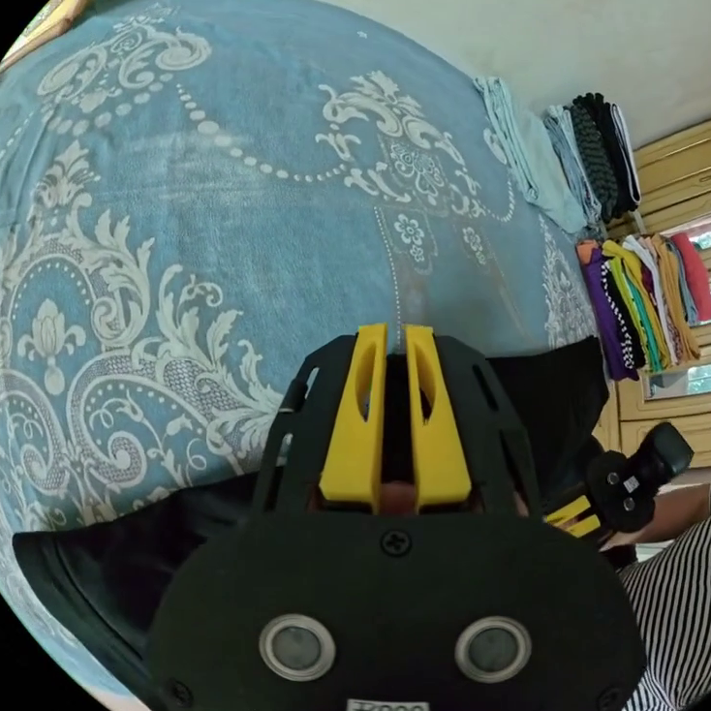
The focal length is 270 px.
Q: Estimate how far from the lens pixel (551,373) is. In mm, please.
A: 416
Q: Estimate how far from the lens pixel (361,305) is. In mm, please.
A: 269
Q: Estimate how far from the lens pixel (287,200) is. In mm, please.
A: 244
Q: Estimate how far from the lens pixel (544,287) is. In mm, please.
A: 482
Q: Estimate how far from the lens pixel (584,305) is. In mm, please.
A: 617
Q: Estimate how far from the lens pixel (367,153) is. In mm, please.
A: 299
